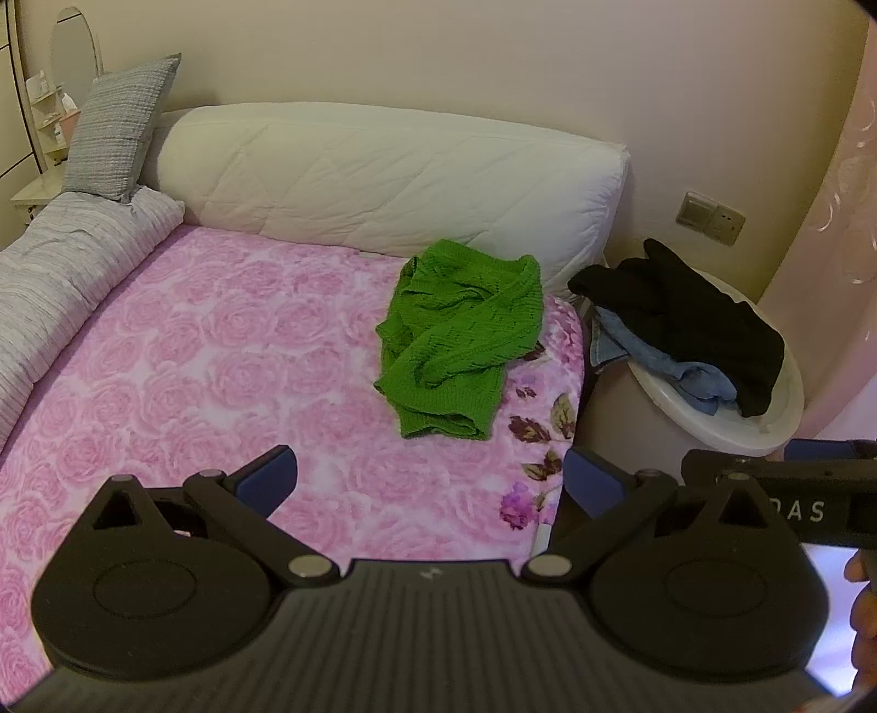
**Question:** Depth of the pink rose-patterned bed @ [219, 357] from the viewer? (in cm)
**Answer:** 62.5 cm

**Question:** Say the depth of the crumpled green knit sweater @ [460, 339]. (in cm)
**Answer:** 60.0 cm

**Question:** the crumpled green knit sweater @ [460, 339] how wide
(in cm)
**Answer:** 23.0 cm

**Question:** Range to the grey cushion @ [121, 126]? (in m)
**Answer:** 0.666 m

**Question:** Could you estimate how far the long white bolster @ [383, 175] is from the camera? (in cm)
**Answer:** 71.9 cm

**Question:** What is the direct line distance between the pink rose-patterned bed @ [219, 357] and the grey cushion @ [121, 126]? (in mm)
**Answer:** 689 mm

